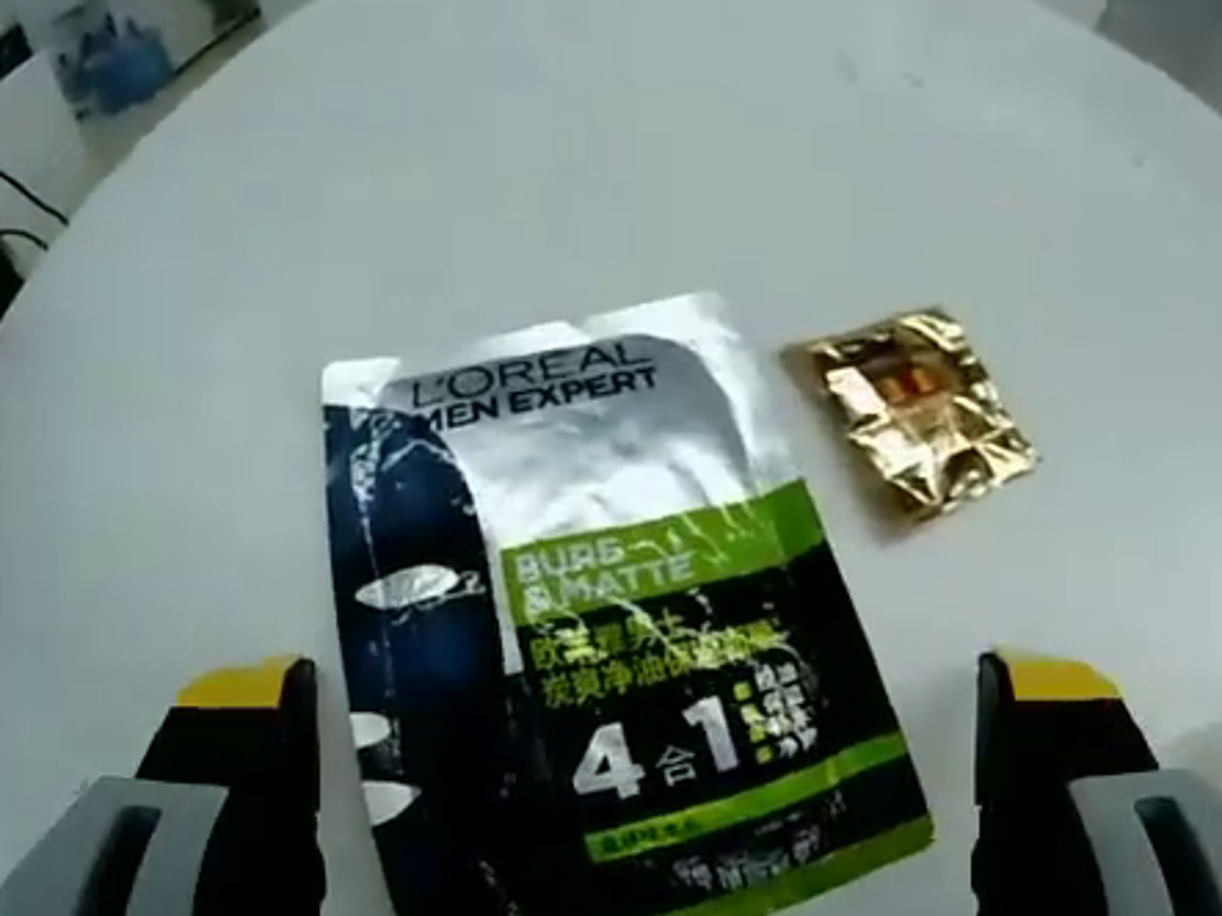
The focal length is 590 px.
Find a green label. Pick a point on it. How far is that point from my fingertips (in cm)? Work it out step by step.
Where the fingertips would meet: at (617, 640), depth ~ 12.4 cm
Green label: at (577, 575), depth ~ 12.4 cm
Forward = object depth - fingertip depth = 12.4 - 12.4 = 0.0 cm
Right of the fingertips ~ -0.9 cm
Down from the fingertips ~ -1.6 cm
Distance = sqrt(forward**2 + right**2 + down**2) = sqrt(0.0**2 + (-0.9)**2 + (-1.6)**2) = 1.8 cm
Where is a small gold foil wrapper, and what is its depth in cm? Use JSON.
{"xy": [908, 384], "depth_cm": 15.4}
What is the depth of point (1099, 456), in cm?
14.5
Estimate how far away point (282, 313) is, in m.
0.165
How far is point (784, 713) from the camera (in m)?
0.109
